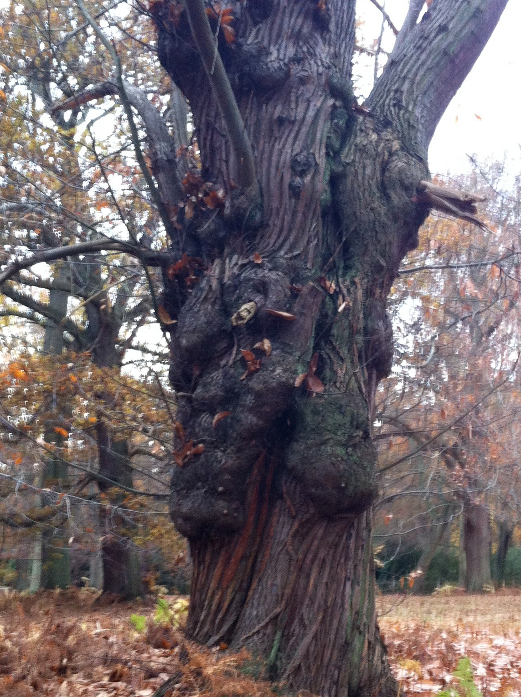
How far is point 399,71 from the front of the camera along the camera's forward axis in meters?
5.07

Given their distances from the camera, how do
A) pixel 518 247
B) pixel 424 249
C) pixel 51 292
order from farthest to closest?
pixel 51 292 > pixel 424 249 > pixel 518 247

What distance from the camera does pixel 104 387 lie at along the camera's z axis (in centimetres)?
1133

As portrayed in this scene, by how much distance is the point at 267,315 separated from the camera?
4.37 m

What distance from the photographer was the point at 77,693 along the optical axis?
4.90 metres

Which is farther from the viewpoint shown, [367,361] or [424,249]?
[424,249]

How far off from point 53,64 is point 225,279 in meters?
8.75

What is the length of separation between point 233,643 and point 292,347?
5.20ft

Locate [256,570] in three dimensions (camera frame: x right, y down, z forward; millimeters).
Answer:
(-17, 1192, 4441)

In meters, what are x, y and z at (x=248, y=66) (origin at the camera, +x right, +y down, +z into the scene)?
(-0.07, -1.65, 4.84)

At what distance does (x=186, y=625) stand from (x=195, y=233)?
2.24 m

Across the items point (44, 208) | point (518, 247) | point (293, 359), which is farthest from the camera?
point (518, 247)

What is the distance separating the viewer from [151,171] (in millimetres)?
5202

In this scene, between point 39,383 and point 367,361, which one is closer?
point 367,361

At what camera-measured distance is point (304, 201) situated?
15.4 ft

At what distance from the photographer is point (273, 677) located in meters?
4.23

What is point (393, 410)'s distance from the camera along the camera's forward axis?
10265mm

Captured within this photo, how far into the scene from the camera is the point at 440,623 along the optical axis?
9.24m

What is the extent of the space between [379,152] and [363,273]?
0.73 metres

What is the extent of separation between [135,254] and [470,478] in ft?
34.8

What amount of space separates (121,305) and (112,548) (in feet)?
13.2

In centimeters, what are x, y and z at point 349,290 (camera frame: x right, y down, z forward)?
(51, -33, 465)
